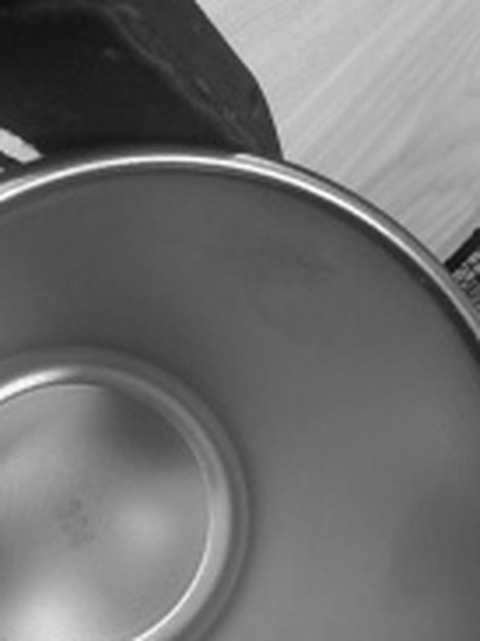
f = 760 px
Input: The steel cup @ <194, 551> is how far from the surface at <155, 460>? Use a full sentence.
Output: The steel cup @ <194, 551> lies at a distance from the surface at <155, 460> of about 0.6 inches.
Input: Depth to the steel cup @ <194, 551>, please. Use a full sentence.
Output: The estimated depth of the steel cup @ <194, 551> from the camera is 4.5 inches.
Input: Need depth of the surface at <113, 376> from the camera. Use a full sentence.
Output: From the viewpoint of this photo, the surface at <113, 376> is 4.5 inches away.
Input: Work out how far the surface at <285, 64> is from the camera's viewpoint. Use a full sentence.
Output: The distance from the camera to the surface at <285, 64> is 13.1 inches.
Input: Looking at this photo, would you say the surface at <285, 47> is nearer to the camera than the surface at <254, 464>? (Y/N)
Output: N.
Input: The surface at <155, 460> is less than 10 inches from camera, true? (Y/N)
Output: Y.
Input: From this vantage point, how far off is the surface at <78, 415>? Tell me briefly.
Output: The surface at <78, 415> sits 4.4 inches from the camera.
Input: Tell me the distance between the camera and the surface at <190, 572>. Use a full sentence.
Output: Seen from the camera, the surface at <190, 572> lies at a depth of 4.4 inches.
